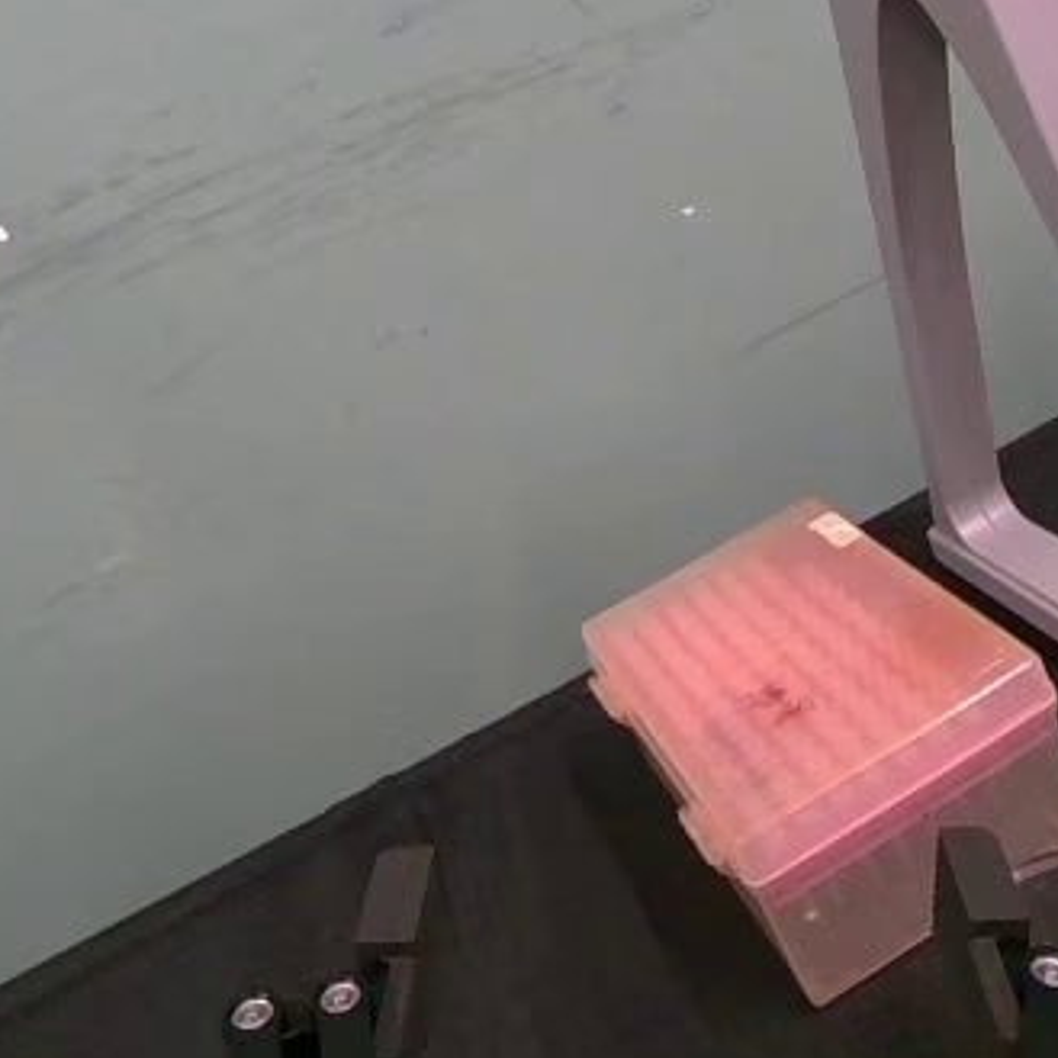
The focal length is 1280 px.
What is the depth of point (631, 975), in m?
0.311
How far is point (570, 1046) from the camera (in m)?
0.299
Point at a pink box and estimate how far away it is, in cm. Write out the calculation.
Position in the image: (821, 705)
Edge pixels: (687, 826), (992, 623)
Size in pixels = sqrt((992 - 687)^2 + (826 - 623)^2) = 366 px
True size: about 7.9 cm
Distance from the camera = focal length * true size / size in pixels = 1280 * 7.9 / 366 = 27.6 cm
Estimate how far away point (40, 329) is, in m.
0.625
